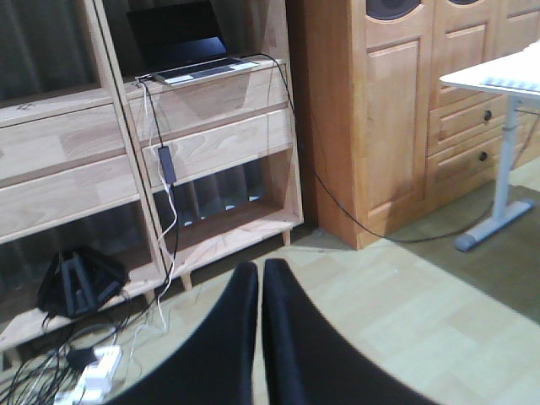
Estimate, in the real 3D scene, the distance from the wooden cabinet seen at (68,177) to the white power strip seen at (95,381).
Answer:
60.1 cm
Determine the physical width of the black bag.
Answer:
21.3 cm, roughly.
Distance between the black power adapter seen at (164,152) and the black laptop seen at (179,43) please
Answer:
Around 41.6 cm.
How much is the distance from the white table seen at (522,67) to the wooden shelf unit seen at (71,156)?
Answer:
Around 135.4 cm.
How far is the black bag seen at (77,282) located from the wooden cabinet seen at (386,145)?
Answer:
119.4 cm or so.
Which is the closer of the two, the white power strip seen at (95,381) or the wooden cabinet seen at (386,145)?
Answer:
Looks like the white power strip.
